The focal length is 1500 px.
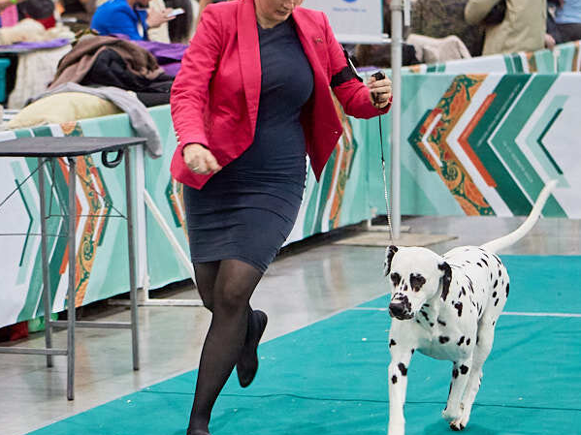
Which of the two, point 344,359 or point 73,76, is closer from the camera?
point 344,359

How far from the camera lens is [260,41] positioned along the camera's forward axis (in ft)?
16.4

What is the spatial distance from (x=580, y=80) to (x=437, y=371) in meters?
3.54

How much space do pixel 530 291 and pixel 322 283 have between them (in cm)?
115

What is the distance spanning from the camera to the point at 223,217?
5.06 meters

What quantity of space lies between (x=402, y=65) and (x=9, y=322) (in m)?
4.09

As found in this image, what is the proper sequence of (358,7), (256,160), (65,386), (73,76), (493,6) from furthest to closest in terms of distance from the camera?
(493,6), (358,7), (73,76), (65,386), (256,160)

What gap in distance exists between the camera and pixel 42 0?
13725 mm

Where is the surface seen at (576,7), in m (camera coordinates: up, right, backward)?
(1.93, 2.62, -13.66)

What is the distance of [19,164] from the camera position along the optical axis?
6.91 meters

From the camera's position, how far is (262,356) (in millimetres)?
6577

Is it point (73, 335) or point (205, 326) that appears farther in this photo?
point (205, 326)

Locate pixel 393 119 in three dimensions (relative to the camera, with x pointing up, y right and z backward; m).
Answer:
(0.60, 0.63, -9.10)

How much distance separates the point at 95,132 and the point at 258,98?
2.56 meters

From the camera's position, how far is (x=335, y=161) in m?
9.30

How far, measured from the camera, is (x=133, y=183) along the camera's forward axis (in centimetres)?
780

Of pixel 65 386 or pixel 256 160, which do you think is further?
pixel 65 386

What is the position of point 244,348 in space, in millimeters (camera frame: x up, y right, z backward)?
(-484, -169, -5533)

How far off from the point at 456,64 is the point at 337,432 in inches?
221

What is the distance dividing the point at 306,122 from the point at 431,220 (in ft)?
17.7

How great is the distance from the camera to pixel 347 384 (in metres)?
5.98

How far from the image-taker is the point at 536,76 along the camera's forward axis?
925 cm

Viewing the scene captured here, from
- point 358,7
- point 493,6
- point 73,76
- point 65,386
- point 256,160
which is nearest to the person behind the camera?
point 256,160
